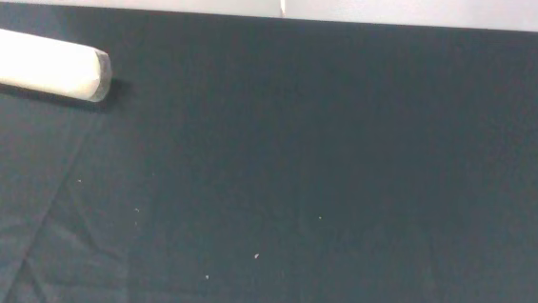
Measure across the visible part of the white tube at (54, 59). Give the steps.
True size ≈ 4.8 cm
Edge pixels: (48, 91), (58, 40)
Apparent size = √((58 - 48)² + (91 - 40)²) = 52 px
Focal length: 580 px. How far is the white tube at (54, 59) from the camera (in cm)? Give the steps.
Distance = focal length × true size / apparent size = 580 × 4.8 / 52 = 53.5 cm
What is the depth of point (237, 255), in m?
0.444
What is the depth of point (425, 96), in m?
0.564
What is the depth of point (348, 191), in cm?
48.6
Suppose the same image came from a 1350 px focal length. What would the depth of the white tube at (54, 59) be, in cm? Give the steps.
Distance = focal length × true size / apparent size = 1350 × 4.8 / 52 = 124.6 cm
